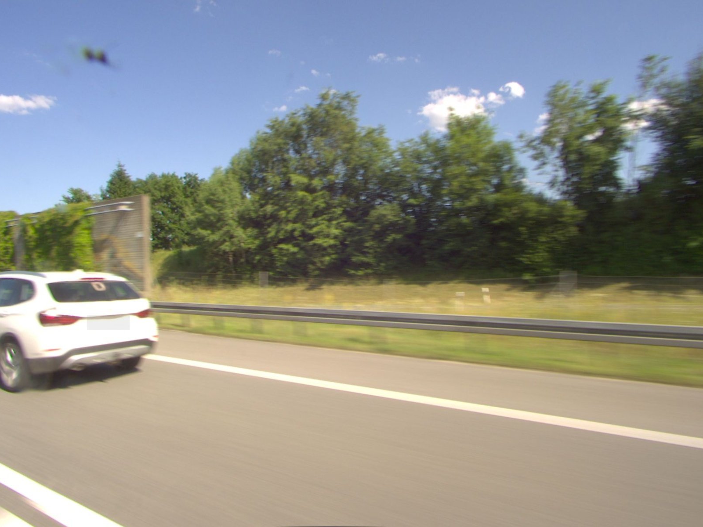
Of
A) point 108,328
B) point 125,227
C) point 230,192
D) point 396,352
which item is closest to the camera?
point 108,328

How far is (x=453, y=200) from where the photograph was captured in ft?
108

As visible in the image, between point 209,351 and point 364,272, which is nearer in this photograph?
point 209,351

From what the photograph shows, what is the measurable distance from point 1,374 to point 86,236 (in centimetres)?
1270

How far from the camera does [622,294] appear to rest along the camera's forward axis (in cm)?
2700

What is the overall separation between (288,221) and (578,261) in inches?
1024

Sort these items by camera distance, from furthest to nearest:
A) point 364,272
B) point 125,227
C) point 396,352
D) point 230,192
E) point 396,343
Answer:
point 230,192, point 364,272, point 125,227, point 396,343, point 396,352

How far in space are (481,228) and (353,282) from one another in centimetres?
1130

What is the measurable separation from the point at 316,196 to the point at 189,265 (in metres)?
22.5

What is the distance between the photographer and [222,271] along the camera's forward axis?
45362 millimetres

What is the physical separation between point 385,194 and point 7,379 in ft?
118

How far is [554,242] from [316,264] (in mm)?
19617

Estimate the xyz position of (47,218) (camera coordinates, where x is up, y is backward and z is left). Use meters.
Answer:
(1.90, -18.21, 13.29)

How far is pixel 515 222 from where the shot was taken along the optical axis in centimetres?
3092

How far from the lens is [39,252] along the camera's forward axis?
758 inches

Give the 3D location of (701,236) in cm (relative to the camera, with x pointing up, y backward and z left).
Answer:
(150, -2616, -2022)

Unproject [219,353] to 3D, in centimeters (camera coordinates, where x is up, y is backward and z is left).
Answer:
(-168, -824, 258)

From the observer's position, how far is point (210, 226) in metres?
44.6

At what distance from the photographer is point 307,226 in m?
40.0

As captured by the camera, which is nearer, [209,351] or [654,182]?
[209,351]

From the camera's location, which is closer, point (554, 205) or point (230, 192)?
point (554, 205)

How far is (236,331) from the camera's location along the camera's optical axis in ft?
35.8

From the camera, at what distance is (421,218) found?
37.7 m
